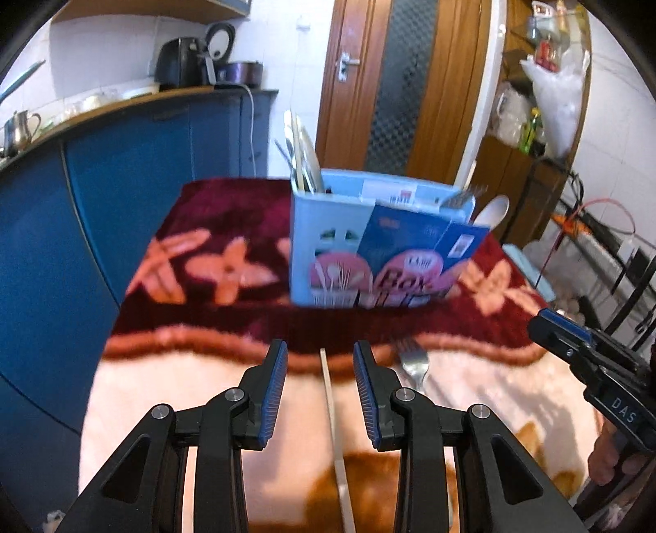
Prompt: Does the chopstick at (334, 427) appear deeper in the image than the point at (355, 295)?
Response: No.

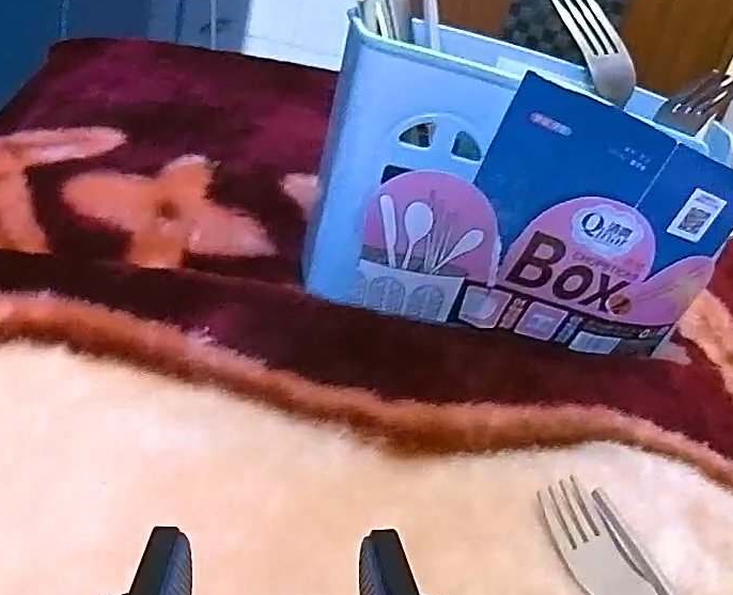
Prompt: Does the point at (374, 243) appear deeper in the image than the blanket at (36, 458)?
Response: Yes.

